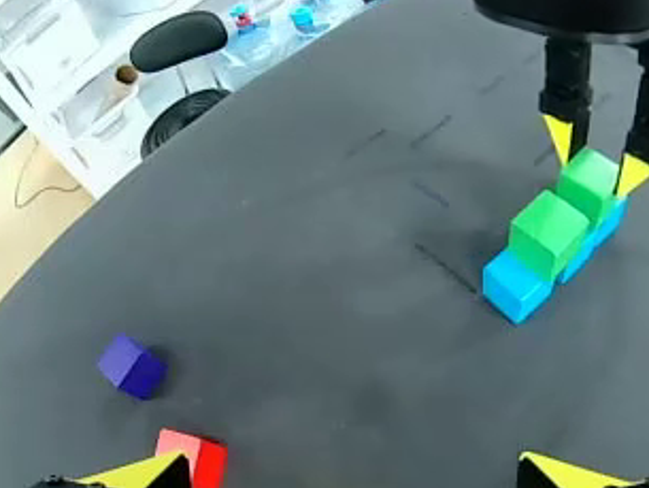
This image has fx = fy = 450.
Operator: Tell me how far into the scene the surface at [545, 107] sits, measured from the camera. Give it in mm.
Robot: Approximately 212 mm.
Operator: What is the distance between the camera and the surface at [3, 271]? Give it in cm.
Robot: Approximately 174.5 cm.
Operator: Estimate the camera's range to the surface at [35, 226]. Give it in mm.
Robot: Approximately 1839 mm.
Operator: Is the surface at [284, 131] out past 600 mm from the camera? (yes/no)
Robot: No.
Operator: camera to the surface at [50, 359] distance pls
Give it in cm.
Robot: Approximately 32.8 cm.
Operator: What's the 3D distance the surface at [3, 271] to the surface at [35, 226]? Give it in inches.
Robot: Approximately 10.6 in.
